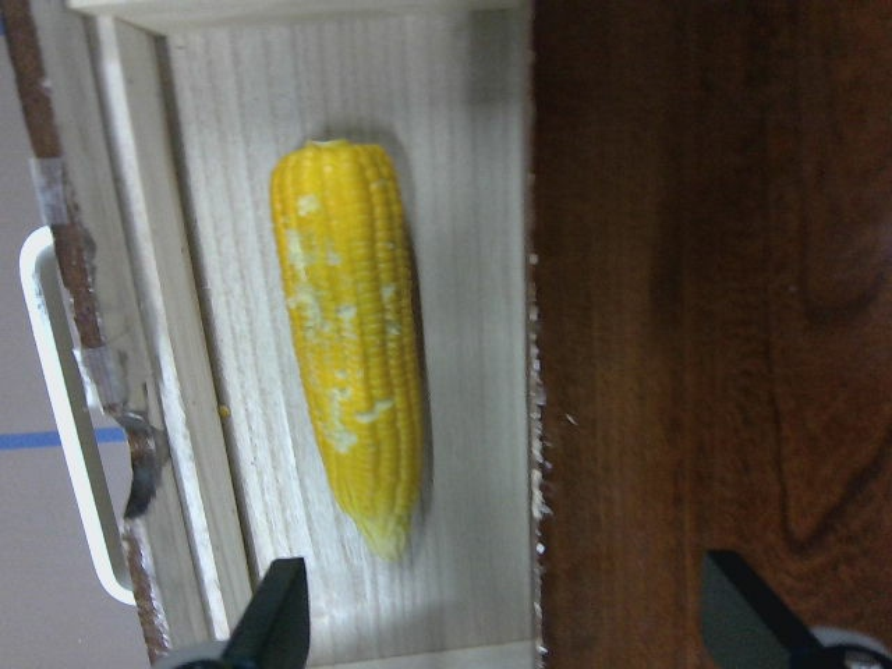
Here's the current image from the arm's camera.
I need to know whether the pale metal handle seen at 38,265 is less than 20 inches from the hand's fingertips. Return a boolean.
True

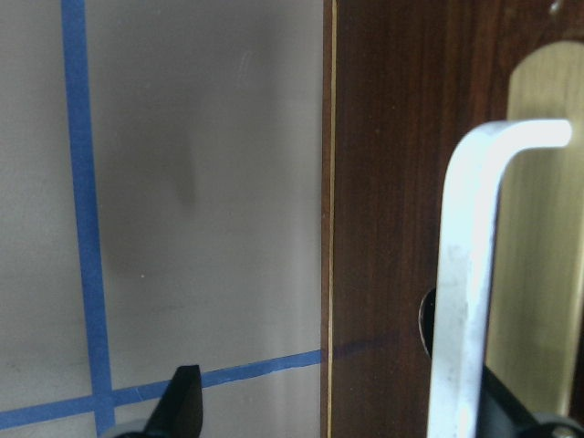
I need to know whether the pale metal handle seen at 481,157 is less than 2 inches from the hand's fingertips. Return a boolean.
False

